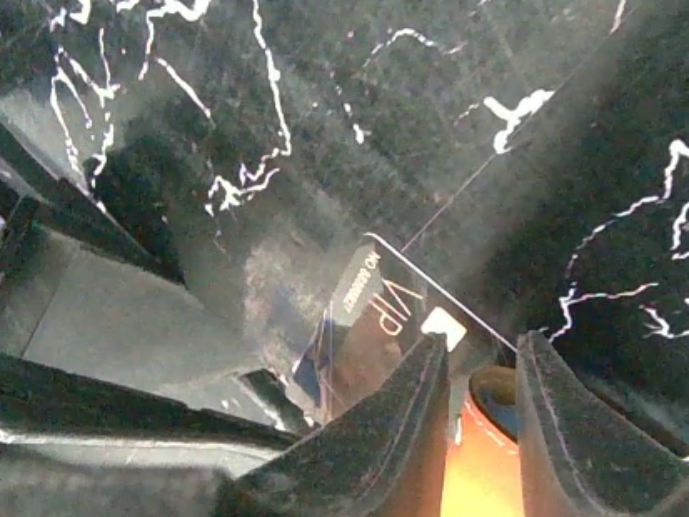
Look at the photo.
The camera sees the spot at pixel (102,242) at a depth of 22 cm.
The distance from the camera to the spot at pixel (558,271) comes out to 13 cm.
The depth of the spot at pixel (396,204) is 15 cm.
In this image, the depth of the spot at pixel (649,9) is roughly 9 cm.
